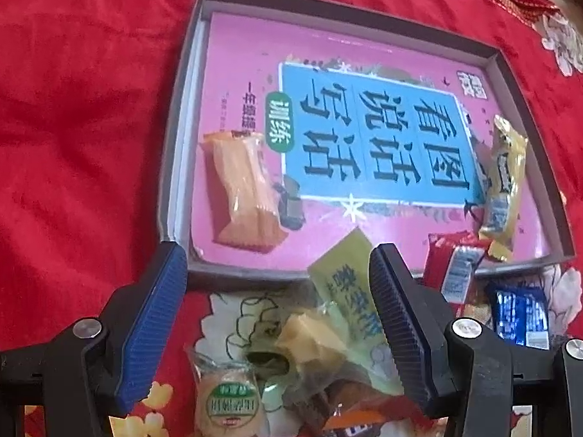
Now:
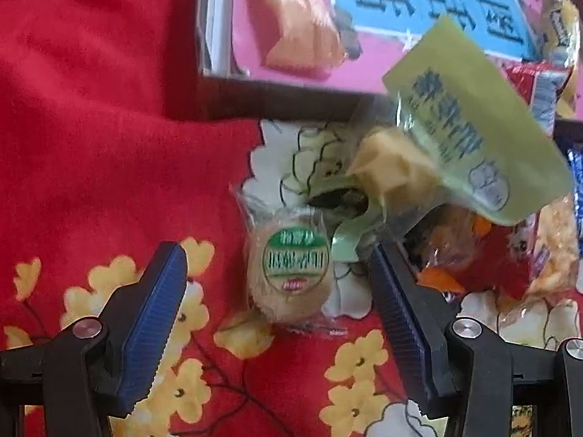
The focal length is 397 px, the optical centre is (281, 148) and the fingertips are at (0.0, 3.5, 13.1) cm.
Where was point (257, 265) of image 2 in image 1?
[202, 408]
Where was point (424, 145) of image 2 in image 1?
[337, 326]
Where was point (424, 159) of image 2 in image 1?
[334, 338]
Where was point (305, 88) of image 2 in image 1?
[244, 277]
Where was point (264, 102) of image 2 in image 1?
[213, 281]
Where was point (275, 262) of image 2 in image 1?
[216, 406]
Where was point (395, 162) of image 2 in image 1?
[308, 344]
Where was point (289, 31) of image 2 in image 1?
[236, 217]
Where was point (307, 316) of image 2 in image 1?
out of view
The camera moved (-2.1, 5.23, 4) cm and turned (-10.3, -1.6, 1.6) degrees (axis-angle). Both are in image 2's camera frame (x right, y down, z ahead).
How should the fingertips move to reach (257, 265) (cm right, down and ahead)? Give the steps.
Match in image 1: (202, 408)
Lens distortion: too large to triangulate
Estimated depth ≈ 13.5 cm
Right of the camera = (x − centre x) × depth ÷ focal length = (257 − 281) × 13.5 ÷ 397 = -0.8 cm
Down from the camera = (y − centre y) × depth ÷ focal length = (265 − 148) × 13.5 ÷ 397 = 4.0 cm
From the fingertips = (right, down, depth) − fingertips = (-0.8, 4.0, 13.5) − (0.0, 3.5, 13.1) = (-0.8, 0.5, 0.4) cm
Between the fingers? yes
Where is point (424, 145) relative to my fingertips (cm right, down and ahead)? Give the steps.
Match in image 1: (337, 326)
Lens distortion: too large to triangulate
Estimated depth ≈ 14.3 cm
Right of the camera ≈ 5.4 cm
Down from the camera ≈ -0.1 cm
From the fingertips = (right, down, depth) − fingertips = (5.4, -0.1, 14.3) − (0.0, 3.5, 13.1) = (5.4, -3.6, 1.2) cm
Between the fingers? no
